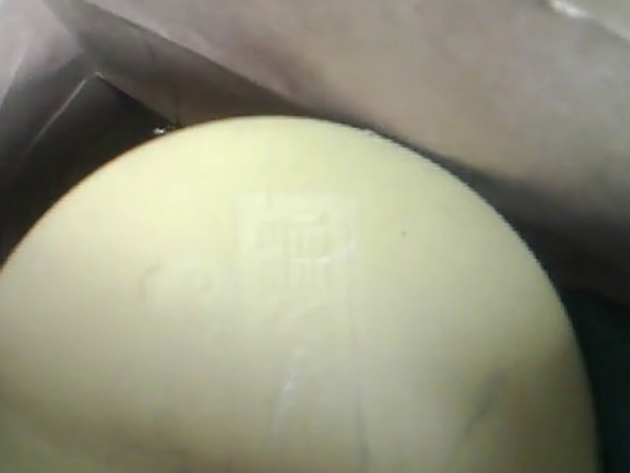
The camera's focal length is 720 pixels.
Query: Which has the larger depth value, the point at column 49, row 119 or the yellow-lidded jar at column 273, row 340?
Result: point at column 49, row 119
Query: Is distance camera to the point at column 257, row 319 smaller than 4 cm? (Y/N)
Result: N.
Query: Depth reading at the point at column 354, row 448 in centimetres? Number only.
Result: 7.9
Query: Depth estimate for the point at column 102, row 388, please. Report lengths in centimetres. Number only.
Result: 8.0
Query: How far away does the point at column 215, row 290 sit from the point where this was shot in centimetres? Number only.
Result: 8.4
